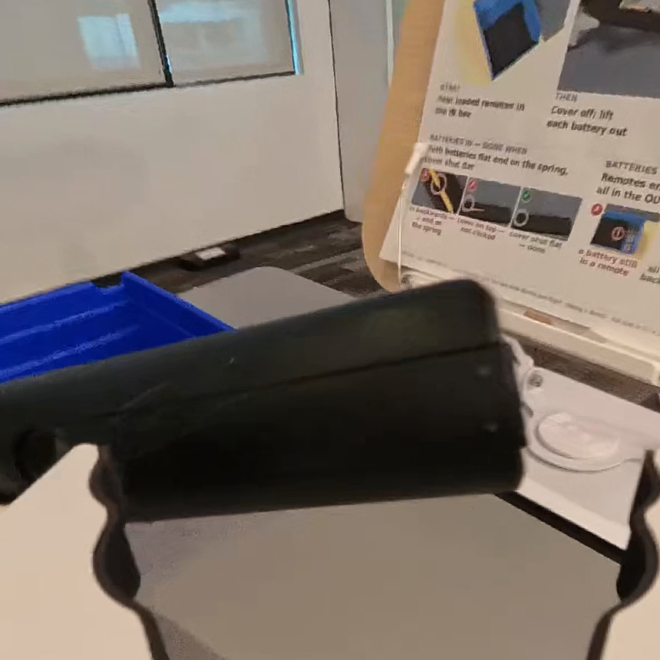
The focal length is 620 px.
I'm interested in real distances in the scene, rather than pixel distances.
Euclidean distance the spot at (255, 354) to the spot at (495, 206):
0.306 metres
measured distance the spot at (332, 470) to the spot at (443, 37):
0.389 metres
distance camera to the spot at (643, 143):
0.338 metres
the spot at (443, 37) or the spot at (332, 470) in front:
The spot at (332, 470)
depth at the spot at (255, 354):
0.133 metres
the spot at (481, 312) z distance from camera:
0.114 metres
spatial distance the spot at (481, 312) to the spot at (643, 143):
0.279 metres
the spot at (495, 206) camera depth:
0.404 metres
